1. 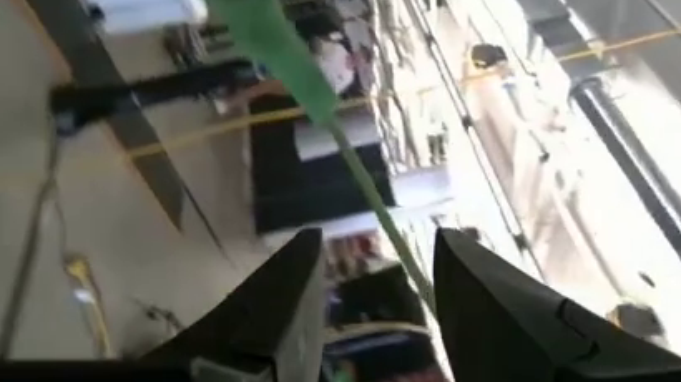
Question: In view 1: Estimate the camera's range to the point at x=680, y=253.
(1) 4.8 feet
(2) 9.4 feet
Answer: (2)

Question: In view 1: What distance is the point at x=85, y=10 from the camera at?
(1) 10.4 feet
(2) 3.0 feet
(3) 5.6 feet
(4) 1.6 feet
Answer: (1)

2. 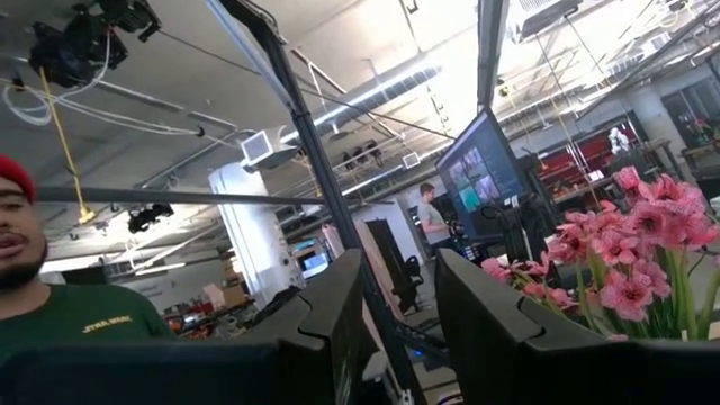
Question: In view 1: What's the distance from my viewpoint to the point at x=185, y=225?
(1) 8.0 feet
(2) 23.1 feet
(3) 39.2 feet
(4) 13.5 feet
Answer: (4)

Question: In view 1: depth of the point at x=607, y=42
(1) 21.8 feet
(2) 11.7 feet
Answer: (2)

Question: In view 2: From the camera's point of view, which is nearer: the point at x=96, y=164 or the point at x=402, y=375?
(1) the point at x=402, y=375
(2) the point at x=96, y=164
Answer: (1)

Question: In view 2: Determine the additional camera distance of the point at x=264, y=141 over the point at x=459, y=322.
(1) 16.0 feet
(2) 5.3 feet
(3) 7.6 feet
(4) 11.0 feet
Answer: (4)

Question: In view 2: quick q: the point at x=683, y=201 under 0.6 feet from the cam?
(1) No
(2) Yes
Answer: (1)

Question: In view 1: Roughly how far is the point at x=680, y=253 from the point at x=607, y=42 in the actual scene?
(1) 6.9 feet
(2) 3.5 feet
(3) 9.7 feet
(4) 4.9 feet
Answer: (4)

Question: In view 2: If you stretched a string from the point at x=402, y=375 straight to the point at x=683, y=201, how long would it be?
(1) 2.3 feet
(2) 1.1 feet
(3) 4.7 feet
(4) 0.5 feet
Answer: (1)

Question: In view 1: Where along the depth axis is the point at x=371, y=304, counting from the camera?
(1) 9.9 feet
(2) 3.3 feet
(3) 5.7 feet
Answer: (1)

